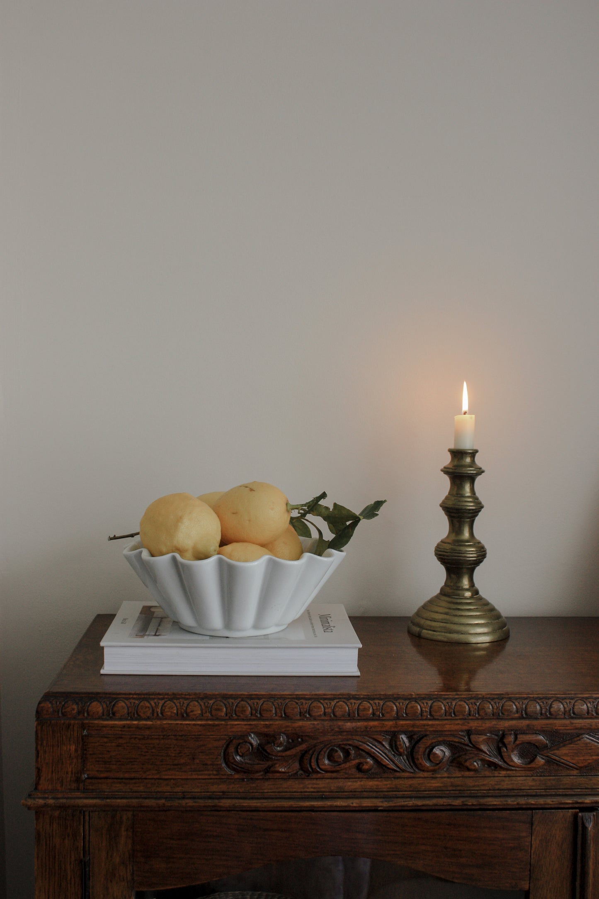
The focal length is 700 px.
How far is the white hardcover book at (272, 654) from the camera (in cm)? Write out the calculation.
Opposite edges: (100, 642), (361, 644)
Actual span ≈ 28.3 cm
Span in the image = √((361 − 100)² + (644 − 642)²) = 261 px
Depth = focal length × actual span ÷ span in the image = 700 × 28.3 ÷ 261 = 75.9 cm
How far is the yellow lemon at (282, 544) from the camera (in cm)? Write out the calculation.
Opposite edges: (271, 554), (296, 533)
Actual span ≈ 3.8 cm
Span in the image = √((296 − 271)² + (554 − 533)²) = 33 px
Depth = focal length × actual span ÷ span in the image = 700 × 3.8 ÷ 33 = 80.6 cm
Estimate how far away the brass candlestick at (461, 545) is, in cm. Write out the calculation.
Opposite edges: (468, 449), (457, 642)
Actual span ≈ 25.7 cm
Span in the image = √((468 − 457)² + (642 − 449)²) = 193 px
Depth = focal length × actual span ÷ span in the image = 700 × 25.7 ÷ 193 = 93.2 cm
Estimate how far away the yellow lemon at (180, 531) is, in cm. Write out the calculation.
Opposite edges: (140, 526), (220, 526)
Actual span ≈ 8.7 cm
Span in the image = 220 − 140 = 80 px
Depth = focal length × actual span ÷ span in the image = 700 × 8.7 ÷ 80 = 76.1 cm
